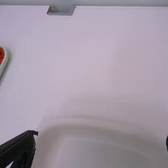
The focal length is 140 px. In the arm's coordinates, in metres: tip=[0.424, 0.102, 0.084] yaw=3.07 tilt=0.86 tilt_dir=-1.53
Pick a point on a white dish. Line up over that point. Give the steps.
White dish: at (93, 124)
Where the gripper would land: (112, 142)
Offset right in the image ≈ -0.022 m
Offset up in the image ≈ 0.021 m
Image right, in the arm's axes = (cos(yaw), sin(yaw)) = (cos(3.07), sin(3.07)) = (-0.997, 0.072)
Image up, in the arm's axes = (-sin(yaw), cos(yaw)) = (-0.072, -0.997)
Move = offset right × image right + offset up × image up = -0.022 × (-0.997, 0.072) + 0.021 × (-0.072, -0.997) = (0.020, -0.023) m
Target = tip + move = (0.424, 0.102) + (0.020, -0.023) = (0.444, 0.079) m
Distance to move = √(0.020² + (-0.023)²) = 0.030 m
Lined up to begin with (within 0.02 m)? 0.030 ≥ 0.02, so no
